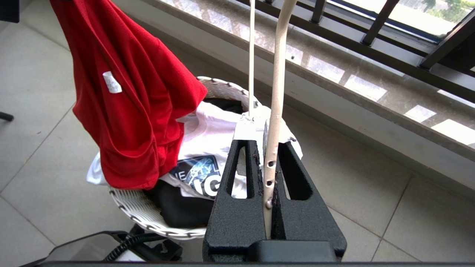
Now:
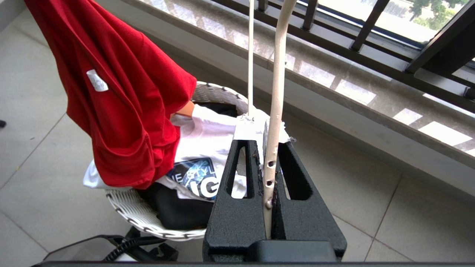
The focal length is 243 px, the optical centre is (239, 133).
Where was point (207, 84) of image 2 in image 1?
[211, 80]
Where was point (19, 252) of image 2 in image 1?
[28, 245]
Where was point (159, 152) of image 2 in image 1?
[162, 151]
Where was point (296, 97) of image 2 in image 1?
[303, 92]
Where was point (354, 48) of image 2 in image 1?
[366, 42]
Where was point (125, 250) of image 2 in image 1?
[128, 246]
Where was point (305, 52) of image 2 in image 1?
[314, 46]
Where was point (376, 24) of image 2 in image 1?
[389, 17]
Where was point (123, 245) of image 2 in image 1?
[127, 241]
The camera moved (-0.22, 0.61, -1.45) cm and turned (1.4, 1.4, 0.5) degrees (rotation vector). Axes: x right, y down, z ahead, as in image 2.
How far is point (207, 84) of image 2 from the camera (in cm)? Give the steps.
Same point in image 1: (211, 80)
Lens distortion: small
With the camera's turn undone = (211, 80) rotated by (-1.4, -1.4, -0.5) degrees = (205, 86)
Shift in x = 205 - 207 = -2 px, too small to triangulate
Depth ≈ 55.1 cm
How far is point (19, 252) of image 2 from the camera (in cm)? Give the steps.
Same point in image 1: (28, 245)
Lens distortion: small
With the camera's turn undone = (28, 245) rotated by (-1.4, -1.4, -0.5) degrees = (16, 257)
Shift in y = 257 - 252 = 5 px, too small to triangulate
Depth ≈ 81.2 cm
